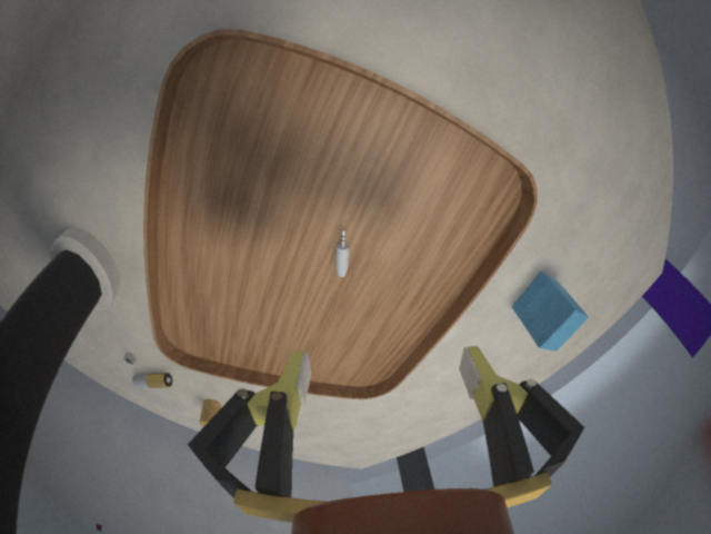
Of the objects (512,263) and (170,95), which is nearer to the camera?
(170,95)

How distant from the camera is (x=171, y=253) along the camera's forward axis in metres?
0.19

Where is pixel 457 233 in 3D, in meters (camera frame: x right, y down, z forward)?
(0.084, -0.028, 0.218)

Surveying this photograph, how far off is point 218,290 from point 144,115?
0.16 meters

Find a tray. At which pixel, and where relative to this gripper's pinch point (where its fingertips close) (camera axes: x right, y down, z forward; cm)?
(286, 203), offset (-6.4, -9.1, 5.7)

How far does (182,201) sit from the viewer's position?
0.17 metres

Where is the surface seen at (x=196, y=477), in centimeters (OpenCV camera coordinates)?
(-32.1, 42.4, 37.7)

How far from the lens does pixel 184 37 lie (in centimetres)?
10.8

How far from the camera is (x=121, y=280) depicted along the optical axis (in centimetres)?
20.4

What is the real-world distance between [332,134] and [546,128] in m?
0.17

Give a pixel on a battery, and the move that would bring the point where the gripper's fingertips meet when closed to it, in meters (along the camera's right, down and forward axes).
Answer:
(152,381), offset (-0.285, 0.104, 0.147)

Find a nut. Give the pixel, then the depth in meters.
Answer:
[129, 358], 0.260 meters

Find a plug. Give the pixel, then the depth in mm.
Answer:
[342, 256], 207 mm

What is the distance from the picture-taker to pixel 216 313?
237 millimetres

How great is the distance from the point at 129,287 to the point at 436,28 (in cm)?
33.7

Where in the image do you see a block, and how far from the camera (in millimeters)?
[549, 313], 239 millimeters

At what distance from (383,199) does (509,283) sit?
0.577 ft

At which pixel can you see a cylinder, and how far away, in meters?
(209, 411), 0.320 meters

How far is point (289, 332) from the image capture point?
0.26m

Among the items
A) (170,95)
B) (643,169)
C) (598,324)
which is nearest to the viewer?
(170,95)

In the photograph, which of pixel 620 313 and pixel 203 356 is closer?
pixel 203 356

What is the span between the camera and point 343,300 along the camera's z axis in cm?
24.6

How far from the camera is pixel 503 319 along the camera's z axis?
304 mm
